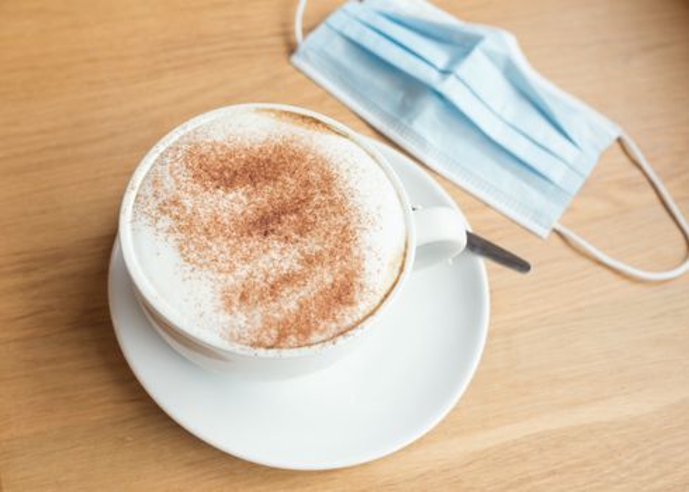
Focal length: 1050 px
The distance of the cappuccino with foam at pixel 267,231 from the white ceramic coffee cup at pixel 300,360 is about 5.6 cm.
The distance of the white saucer at pixel 339,391 from the coffee cup handle at pixel 438,235 is about 8.3 cm.
The distance of point 132,72 from point 89,255 is about 12.3 cm.
